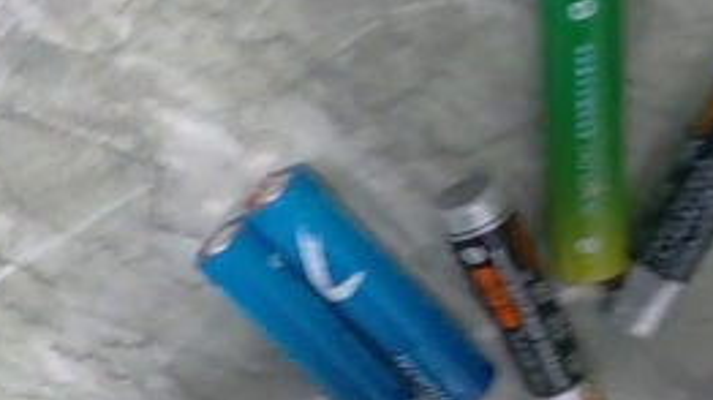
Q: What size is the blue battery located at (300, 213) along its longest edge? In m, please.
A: My estimate is 0.043 m.
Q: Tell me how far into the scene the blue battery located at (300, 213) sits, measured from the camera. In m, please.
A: 0.143 m or so.
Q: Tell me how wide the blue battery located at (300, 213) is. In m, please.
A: That'd be about 0.010 m.
